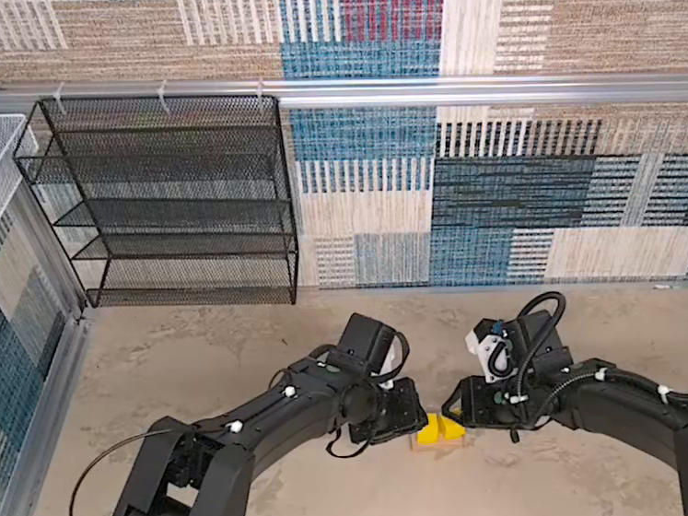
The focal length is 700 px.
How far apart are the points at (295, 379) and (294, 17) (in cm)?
48.9
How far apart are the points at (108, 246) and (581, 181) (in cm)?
78.0
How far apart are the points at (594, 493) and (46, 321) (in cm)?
93.6
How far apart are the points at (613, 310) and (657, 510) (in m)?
0.377
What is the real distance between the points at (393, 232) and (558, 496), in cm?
50.6
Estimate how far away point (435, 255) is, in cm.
122.5
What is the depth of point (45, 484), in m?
1.010
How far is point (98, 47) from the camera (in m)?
0.916
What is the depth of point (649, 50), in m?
0.940
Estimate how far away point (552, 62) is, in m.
0.952
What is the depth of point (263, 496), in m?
0.985
